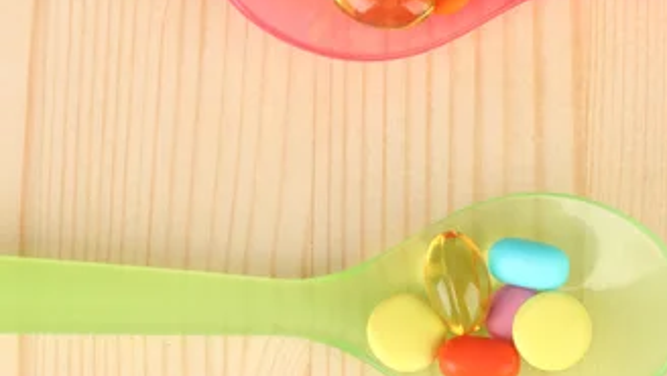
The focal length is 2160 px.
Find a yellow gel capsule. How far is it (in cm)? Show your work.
Pixel: (458, 281)
Endpoints: (446, 232), (468, 332)
Size in the image = sqrt((468 - 446)**2 + (332 - 232)**2) = 102 px
Physical size ~ 1.3 cm
Distance from the camera = focal length * physical size / size in the image = 2160 * 1.3 / 102 = 27.5 cm
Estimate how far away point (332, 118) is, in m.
0.286
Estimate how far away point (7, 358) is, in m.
0.282
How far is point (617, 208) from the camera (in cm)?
28.3
